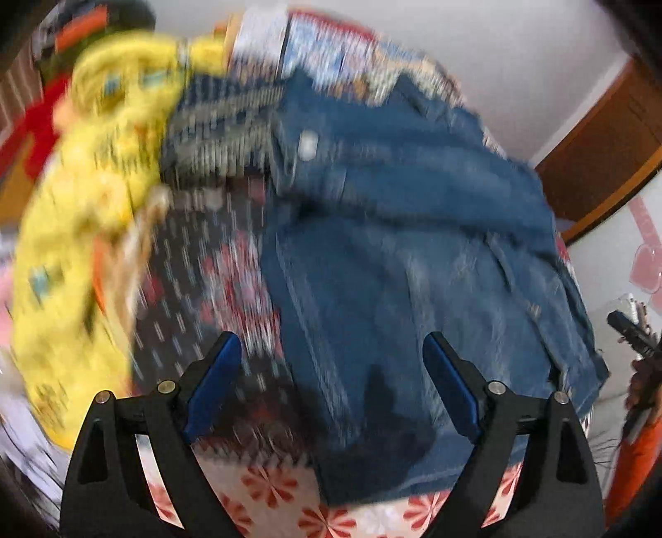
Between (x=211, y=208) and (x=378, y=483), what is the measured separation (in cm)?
26.2

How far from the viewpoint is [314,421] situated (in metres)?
0.148

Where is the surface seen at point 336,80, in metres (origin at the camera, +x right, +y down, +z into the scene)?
(0.010, -0.379, 0.415)

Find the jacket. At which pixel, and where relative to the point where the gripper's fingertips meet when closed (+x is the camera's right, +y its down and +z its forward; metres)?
[413, 265], offset (0.065, -0.036, 0.063)

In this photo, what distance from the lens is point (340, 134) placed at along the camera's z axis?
22.6 centimetres

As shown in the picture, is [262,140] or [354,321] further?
[262,140]

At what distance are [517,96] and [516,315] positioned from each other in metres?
1.957

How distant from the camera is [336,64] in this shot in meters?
0.422

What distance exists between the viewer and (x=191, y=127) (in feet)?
0.742

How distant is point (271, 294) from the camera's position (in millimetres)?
189

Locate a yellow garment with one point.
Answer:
(78, 232)

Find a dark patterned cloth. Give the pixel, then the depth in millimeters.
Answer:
(207, 265), 188 millimeters

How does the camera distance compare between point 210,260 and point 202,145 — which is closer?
point 210,260

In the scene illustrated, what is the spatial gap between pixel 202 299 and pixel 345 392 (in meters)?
0.127

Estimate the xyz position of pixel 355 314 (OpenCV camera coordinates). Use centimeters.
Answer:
(1.6, 3.1, 16.6)

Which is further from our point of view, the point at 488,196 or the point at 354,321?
the point at 488,196

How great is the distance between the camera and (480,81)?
1109 millimetres

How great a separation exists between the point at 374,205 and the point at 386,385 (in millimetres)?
144

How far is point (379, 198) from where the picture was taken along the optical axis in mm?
217

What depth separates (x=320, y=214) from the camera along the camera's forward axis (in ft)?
0.683
